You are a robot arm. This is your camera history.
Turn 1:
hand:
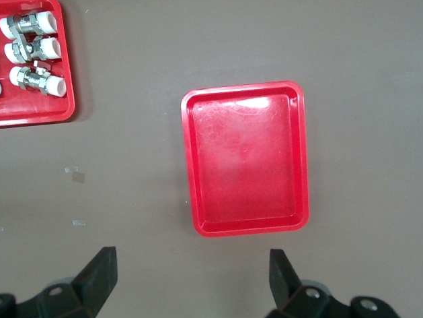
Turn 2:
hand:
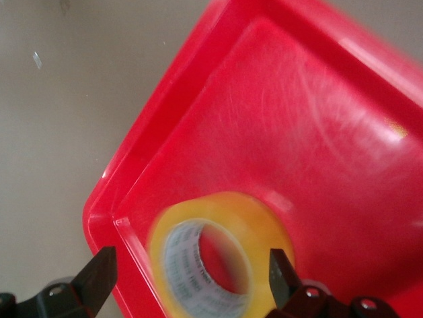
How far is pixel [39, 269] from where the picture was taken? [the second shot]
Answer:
I'd estimate 0.450 metres.
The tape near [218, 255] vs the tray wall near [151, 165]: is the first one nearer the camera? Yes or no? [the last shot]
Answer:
yes
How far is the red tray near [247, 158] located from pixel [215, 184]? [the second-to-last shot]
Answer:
Around 0.096 metres, point to point.
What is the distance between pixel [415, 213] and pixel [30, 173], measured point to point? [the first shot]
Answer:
Looks like 0.919 metres.
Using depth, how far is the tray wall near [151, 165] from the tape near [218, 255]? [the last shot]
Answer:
My estimate is 0.120 metres.
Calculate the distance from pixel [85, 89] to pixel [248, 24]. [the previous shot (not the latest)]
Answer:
0.390 metres or so.
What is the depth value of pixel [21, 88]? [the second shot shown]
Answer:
Maybe 0.465 metres.
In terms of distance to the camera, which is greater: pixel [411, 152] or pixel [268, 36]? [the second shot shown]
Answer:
Pixel [268, 36] is further.
